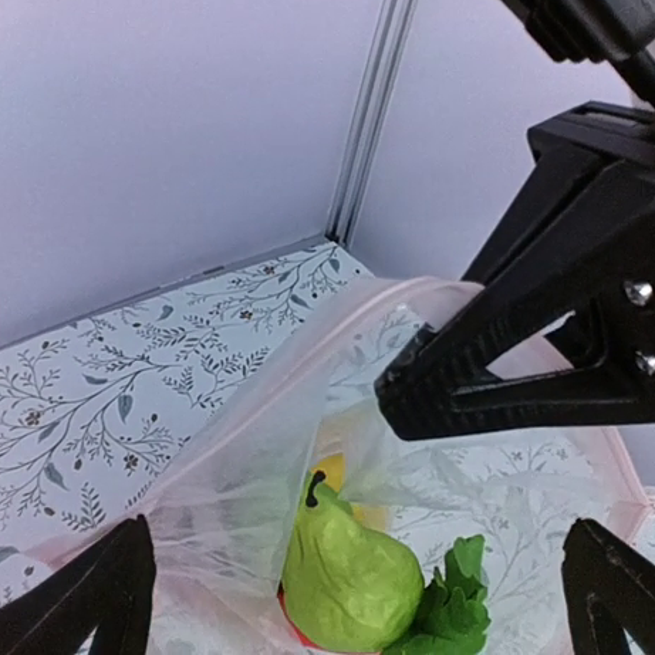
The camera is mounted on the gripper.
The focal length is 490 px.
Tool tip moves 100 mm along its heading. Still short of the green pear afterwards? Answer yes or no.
No
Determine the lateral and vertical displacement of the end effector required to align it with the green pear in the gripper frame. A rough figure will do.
Left: 2 mm / down: 108 mm
